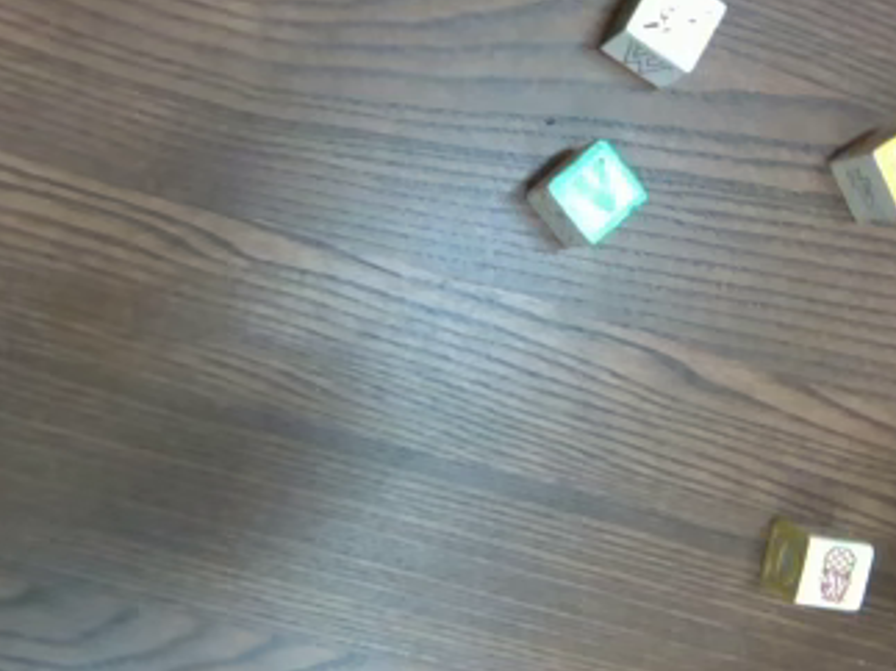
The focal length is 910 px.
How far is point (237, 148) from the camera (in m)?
0.35
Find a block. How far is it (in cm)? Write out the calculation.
Location: (661, 37)
Edge pixels: (627, 1), (699, 52)
Size in the image = sqrt((699 - 627)^2 + (52 - 1)^2) = 88 px
True size: about 3.4 cm
Distance = focal length * true size / size in the image = 910 * 3.4 / 88 = 35.2 cm
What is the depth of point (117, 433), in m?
0.36
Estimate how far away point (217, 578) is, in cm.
37.1
